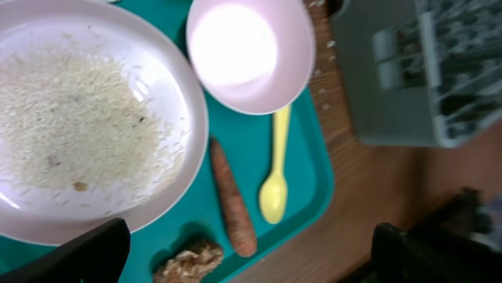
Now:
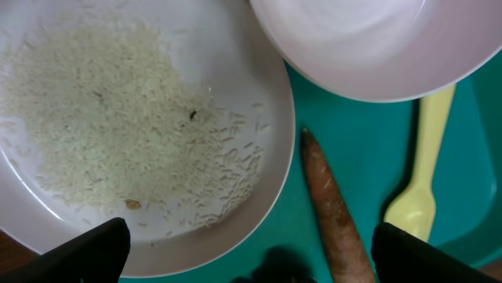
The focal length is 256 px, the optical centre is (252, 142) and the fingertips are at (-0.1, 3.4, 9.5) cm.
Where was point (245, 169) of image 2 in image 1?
[173, 161]
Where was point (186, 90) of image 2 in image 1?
[137, 104]
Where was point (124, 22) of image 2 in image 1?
[99, 56]
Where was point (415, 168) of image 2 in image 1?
[273, 161]
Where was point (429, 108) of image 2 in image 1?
[278, 123]
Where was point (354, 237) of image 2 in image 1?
[241, 204]
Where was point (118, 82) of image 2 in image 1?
[91, 93]
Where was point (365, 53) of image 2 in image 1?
[248, 90]
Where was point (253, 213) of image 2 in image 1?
[176, 190]
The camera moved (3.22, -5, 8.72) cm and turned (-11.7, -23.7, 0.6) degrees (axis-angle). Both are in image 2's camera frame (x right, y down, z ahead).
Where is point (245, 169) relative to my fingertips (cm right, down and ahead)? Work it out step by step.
Same point in image 1: (173, 161)
Lens distortion: small
Without the rotation = (173, 161) rotated by (11.7, 23.7, -0.6) degrees = (282, 108)
Parallax in y = 108 − 169 = -61 px
Pixels from centre = 108 − 142 = -34 px
Depth = (focal length × move down − pixels from centre × move ahead) / parallax = (256 × (-5) − (-34) × 8.72) / (-61) = (-1280 − (-296.48)) / (-61) = -983.52 / (-61) = 16.1 cm
Right of the camera = (x − centre x) × depth / focal length = (245 − 252) × 16.1 / 256 = -0.4 cm
Down from the camera = (y − centre y) × depth / focal length = (169 − 142) × 16.1 / 256 = 1.7 cm
Offset = (right, down, depth) − fingertips = (-0.4, 1.7, 16.1) − (-0.1, 3.4, 9.5) = (-0.3, -1.7, 6.6) cm
Between the fingers? no
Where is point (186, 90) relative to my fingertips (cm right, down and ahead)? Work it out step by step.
Same point in image 1: (137, 104)
Lens distortion: small
Without the rotation = (137, 104) rotated by (11.7, 23.7, -0.6) degrees = (247, 54)
Parallax in x = 247 − 186 = 61 px
Pixels from centre = 247 − 252 = -5 px
Depth = (focal length × move right − pixels from centre × move ahead) / parallax = (256 × 3.22 − (-5) × 8.72) / 61 = (824.32 − (-43.6)) / 61 = 867.92 / 61 = 14.2 cm
Right of the camera = (x − centre x) × depth / focal length = (186 − 252) × 14.2 / 256 = -3.7 cm
Down from the camera = (y − centre y) × depth / focal length = (90 − 142) × 14.2 / 256 = -2.9 cm
Offset = (right, down, depth) − fingertips = (-3.7, -2.9, 14.2) − (-0.1, 3.4, 9.5) = (-3.6, -6.3, 4.7) cm
Between the fingers? no
